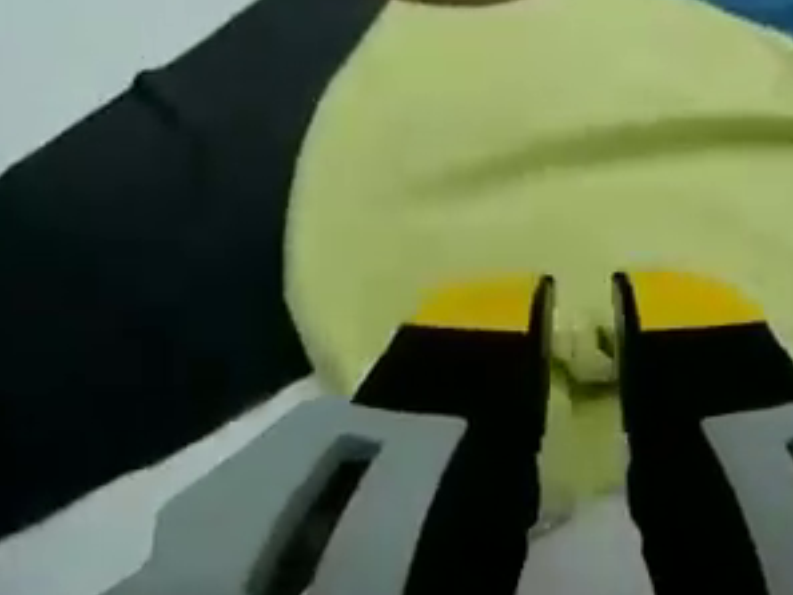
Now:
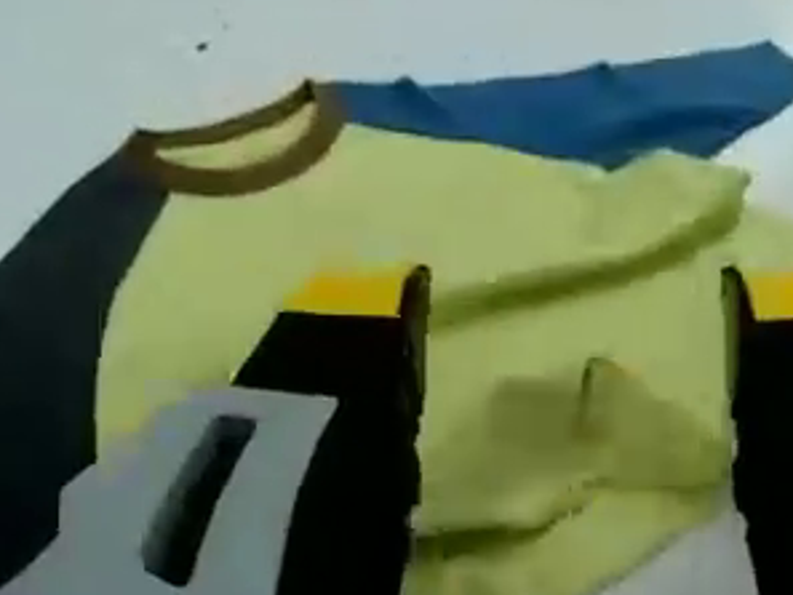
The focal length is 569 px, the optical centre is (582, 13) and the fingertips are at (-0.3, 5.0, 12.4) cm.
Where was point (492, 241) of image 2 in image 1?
[696, 82]
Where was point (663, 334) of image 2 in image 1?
out of view
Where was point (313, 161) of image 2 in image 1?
out of view
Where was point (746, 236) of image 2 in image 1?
out of view
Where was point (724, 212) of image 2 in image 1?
out of view
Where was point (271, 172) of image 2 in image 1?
out of view
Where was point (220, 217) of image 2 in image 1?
[439, 25]
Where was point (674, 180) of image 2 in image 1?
out of view
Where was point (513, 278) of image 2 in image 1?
[714, 120]
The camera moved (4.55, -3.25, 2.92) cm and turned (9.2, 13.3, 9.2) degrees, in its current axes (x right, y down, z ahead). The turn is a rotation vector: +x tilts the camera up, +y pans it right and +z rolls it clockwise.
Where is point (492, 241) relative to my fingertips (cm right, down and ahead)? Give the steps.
Match in image 1: (696, 82)
Lens distortion: too large to triangulate
Depth by eye ≈ 25.6 cm
Right of the camera ≈ -4.3 cm
Down from the camera ≈ 11.0 cm
Offset = (right, down, depth) - fingertips = (-4.3, 11.0, 25.6) - (-0.3, 5.0, 12.4) = (-4.0, 6.0, 13.2) cm
Between the fingers? no
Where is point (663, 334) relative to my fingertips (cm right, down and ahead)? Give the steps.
Match in image 1: out of view, so can't triangulate
Depth by eye ≈ 22.4 cm
Right of the camera ≈ 3.6 cm
Down from the camera ≈ 14.4 cm
Offset = (right, down, depth) - fingertips = (3.6, 14.4, 22.4) - (-0.3, 5.0, 12.4) = (3.9, 9.4, 10.0) cm
Between the fingers? no
